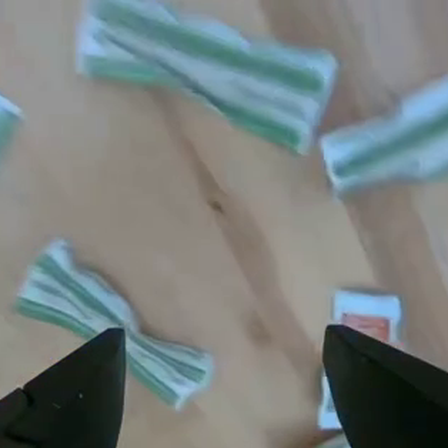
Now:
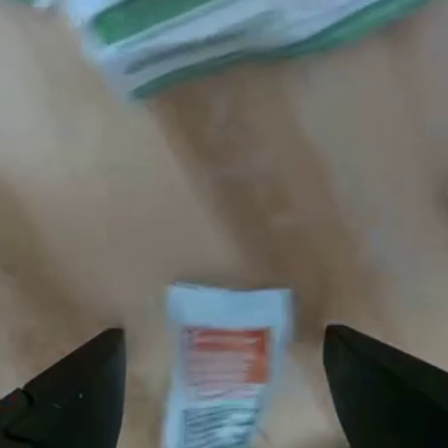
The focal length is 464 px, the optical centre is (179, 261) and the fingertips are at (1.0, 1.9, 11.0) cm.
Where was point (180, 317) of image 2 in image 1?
[342, 308]
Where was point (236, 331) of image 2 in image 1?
[371, 318]
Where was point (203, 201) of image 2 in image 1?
[363, 249]
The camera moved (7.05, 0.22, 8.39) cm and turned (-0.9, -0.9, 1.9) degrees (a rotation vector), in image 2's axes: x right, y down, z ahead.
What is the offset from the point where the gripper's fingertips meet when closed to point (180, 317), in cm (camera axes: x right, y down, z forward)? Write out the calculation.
Same point in image 1: (342, 308)
Lens distortion: small
With the camera's turn undone = (342, 308) rotated by (0.9, 0.9, -1.9) degrees = (351, 295)
Parallax in x = 351 − 180 = 171 px
Pixels from centre = 351 − 179 = 172 px
Depth = (focal length × move right − pixels from centre × move ahead) ÷ parallax = (464 × 7.05 − 172 × 8.39) ÷ 171 = (3271.2 − 1443.08) ÷ 171 = 1828.12 ÷ 171 = 10.7 cm
Right of the camera = (x − centre x) × depth ÷ focal length = (180 − 179) × 10.7 ÷ 464 = 0.0 cm
Down from the camera = (y − centre y) × depth ÷ focal length = (317 − 261) × 10.7 ÷ 464 = 1.3 cm
From the fingertips = (right, down, depth) − fingertips = (0.0, 1.3, 10.7) − (1.0, 1.9, 11.0) = (-1.0, -0.6, -0.3) cm
Between the fingers? yes
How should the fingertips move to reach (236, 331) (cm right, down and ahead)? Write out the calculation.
Same point in image 1: (371, 318)
Lens distortion: small
With the camera's turn undone = (371, 318) rotated by (0.9, 0.9, -1.9) degrees = (381, 304)
Parallax in x = 381 − 236 = 145 px
Pixels from centre = 381 − 179 = 202 px
Depth = (focal length × move right − pixels from centre × move ahead) ÷ parallax = (464 × 7.05 − 202 × 8.39) ÷ 145 = (3271.2 − 1694.78) ÷ 145 = 1576.42 ÷ 145 = 10.9 cm
Right of the camera = (x − centre x) × depth ÷ focal length = (236 − 179) × 10.9 ÷ 464 = 1.3 cm
Down from the camera = (y − centre y) × depth ÷ focal length = (331 − 261) × 10.9 ÷ 464 = 1.6 cm
From the fingertips = (right, down, depth) − fingertips = (1.3, 1.6, 10.9) − (1.0, 1.9, 11.0) = (0.3, -0.3, -0.1) cm
Between the fingers? yes
